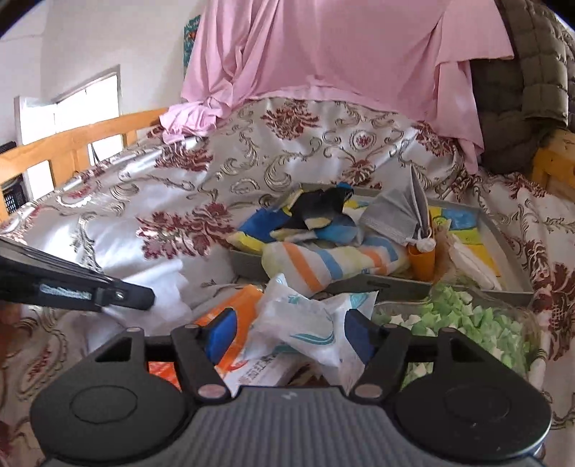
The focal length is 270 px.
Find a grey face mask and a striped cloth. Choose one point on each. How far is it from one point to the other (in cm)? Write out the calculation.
Grey face mask: pixel (398, 214), depth: about 27.3 cm
Striped cloth: pixel (312, 268), depth: about 24.3 cm
Gap across the image: about 11.1 cm
Depth gap = 27.3 - 24.3 = 3.0 cm
Straight-line distance = sqrt(gap across the image^2 + depth gap^2) = sqrt(11.1^2 + 3.0^2) = 11.5 cm
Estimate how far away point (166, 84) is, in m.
1.06
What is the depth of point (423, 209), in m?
0.25
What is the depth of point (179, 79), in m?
1.03
